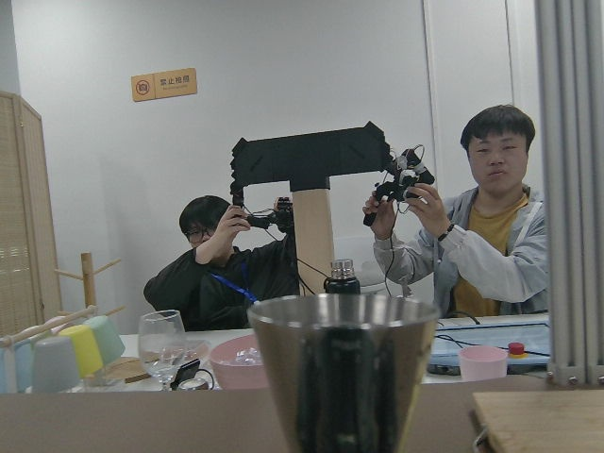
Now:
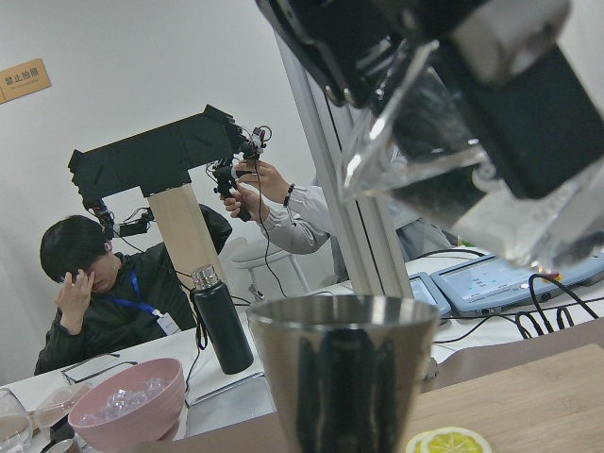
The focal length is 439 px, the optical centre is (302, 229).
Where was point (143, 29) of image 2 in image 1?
[288, 60]
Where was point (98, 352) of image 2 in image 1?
[198, 327]
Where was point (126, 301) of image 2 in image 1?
[234, 285]
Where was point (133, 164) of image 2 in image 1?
[288, 160]
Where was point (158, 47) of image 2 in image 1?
[297, 78]
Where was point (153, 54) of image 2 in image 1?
[291, 83]
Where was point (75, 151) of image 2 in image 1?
[242, 139]
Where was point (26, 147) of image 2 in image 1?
[160, 141]
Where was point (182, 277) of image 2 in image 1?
[304, 269]
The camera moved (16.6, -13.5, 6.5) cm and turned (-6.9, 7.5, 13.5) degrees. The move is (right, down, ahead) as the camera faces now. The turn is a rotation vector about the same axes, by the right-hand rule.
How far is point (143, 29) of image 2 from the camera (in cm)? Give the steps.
Same point in image 1: (288, 60)
Lens distortion: small
With the camera's turn undone = (288, 60) rotated by (6.9, -7.5, -13.5) degrees = (179, 8)
Parallax in x = 179 - 143 = 36 px
Pixels from centre = 179 - 302 = -123 px
Depth = (focal length * move right - pixels from centre * move ahead) / parallax = (439 * 16.6 - (-123) * 6.5) / 36 = (7287.4 - (-799.5)) / 36 = 8086.9 / 36 = 224.6 cm
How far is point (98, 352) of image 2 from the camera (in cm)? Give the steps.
Same point in image 1: (198, 327)
Lens distortion: small
With the camera's turn undone = (198, 327) rotated by (6.9, -7.5, -13.5) degrees = (159, 304)
Parallax in x = 159 - 98 = 61 px
Pixels from centre = 159 - 302 = -143 px
Depth = (focal length * move right - pixels from centre * move ahead) / parallax = (439 * 16.6 - (-143) * 6.5) / 61 = (7287.4 - (-929.5)) / 61 = 8216.9 / 61 = 134.7 cm
